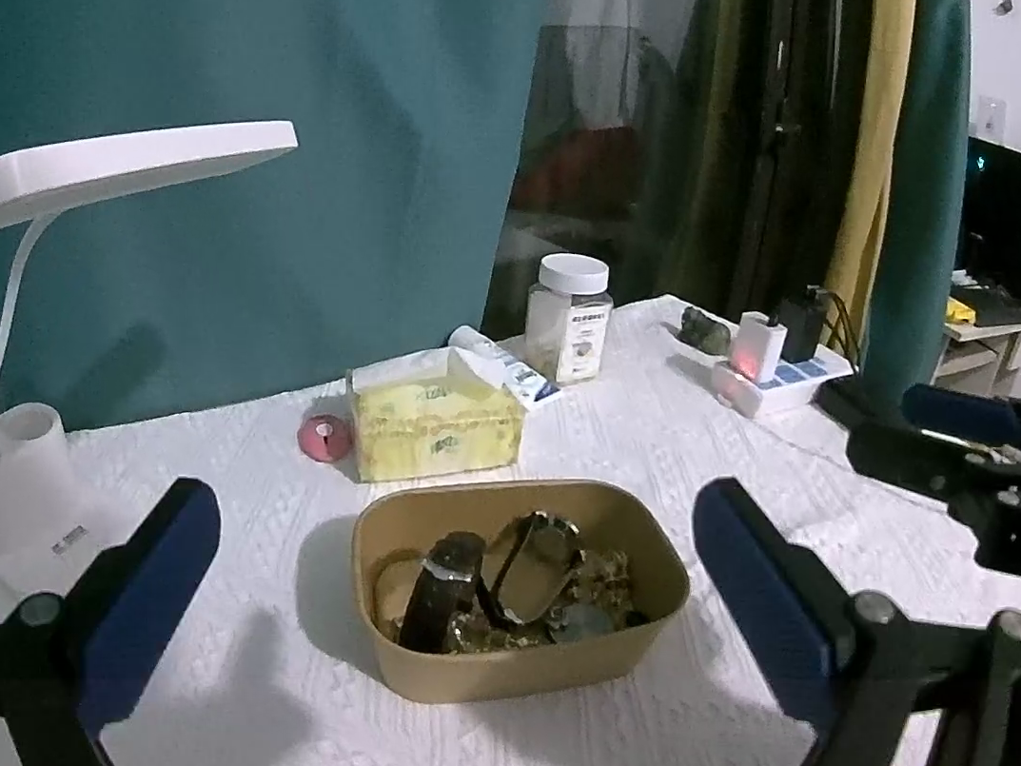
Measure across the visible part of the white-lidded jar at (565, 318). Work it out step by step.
Physical span: about 7.8 cm
Endpoints: (527, 310), (606, 327)
Span in the image = sqrt((606 - 527)^2 + (327 - 310)^2) = 81 px
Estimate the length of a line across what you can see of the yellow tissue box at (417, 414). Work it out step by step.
Physical span: about 11.7 cm
Endpoints: (355, 421), (517, 404)
Span in the image = sqrt((517 - 355)^2 + (421 - 404)^2) = 163 px
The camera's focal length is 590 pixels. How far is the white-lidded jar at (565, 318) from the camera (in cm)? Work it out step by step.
Distance from the camera = focal length * physical span / span in the image = 590 * 7.8 / 81 = 56.8 cm
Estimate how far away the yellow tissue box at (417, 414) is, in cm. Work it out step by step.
Distance from the camera = focal length * physical span / span in the image = 590 * 11.7 / 163 = 42.3 cm
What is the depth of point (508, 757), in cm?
21.7
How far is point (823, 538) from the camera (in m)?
0.349
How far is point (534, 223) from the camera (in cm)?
152.2
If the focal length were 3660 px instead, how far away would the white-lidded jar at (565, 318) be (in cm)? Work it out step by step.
Distance from the camera = focal length * physical span / span in the image = 3660 * 7.8 / 81 = 352.4 cm
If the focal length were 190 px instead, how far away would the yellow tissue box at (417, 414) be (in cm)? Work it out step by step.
Distance from the camera = focal length * physical span / span in the image = 190 * 11.7 / 163 = 13.6 cm
